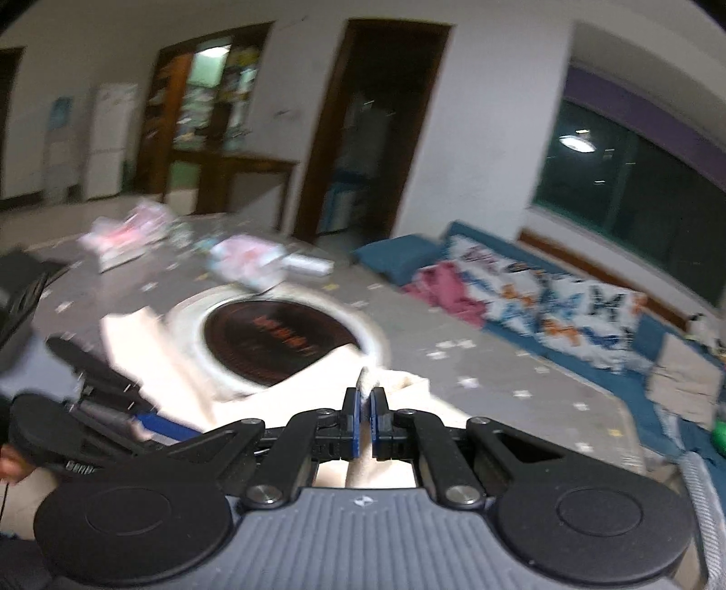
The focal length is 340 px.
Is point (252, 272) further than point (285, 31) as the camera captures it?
No

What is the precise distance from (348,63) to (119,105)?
2756mm

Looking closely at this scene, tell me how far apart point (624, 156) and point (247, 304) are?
2857 millimetres

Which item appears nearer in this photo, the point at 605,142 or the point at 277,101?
the point at 605,142

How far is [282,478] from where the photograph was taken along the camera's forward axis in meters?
0.062

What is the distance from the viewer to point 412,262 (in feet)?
5.073

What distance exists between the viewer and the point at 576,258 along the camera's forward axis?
1917 millimetres

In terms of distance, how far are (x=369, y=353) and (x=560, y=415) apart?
12.45 inches

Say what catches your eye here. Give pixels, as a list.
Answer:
- garment (363,379)

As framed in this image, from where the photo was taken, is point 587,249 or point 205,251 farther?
point 587,249

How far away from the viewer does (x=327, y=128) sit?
226.8cm

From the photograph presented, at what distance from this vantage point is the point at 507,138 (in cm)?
170.5

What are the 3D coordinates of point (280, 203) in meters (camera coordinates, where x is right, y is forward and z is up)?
(-0.652, 2.528, 0.888)

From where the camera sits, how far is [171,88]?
114.76 inches

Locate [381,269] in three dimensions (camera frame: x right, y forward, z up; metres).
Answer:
(0.076, 1.354, 0.186)

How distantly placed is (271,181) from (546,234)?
6.994ft

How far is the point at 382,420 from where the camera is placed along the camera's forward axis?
108mm

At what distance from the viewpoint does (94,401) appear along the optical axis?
0.541 ft
